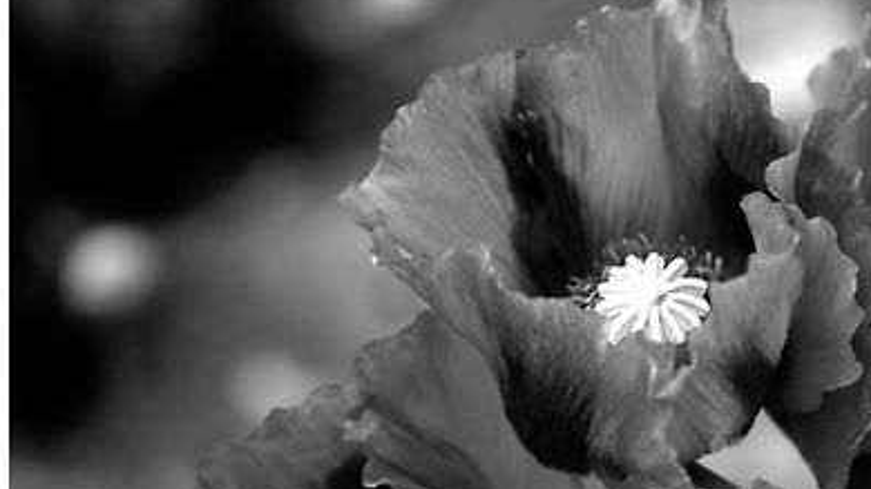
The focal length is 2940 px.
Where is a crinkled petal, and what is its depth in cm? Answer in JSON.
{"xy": [579, 150], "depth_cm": 50.3}
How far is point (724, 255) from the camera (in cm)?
51.4
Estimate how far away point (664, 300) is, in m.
0.478
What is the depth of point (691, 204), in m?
0.509
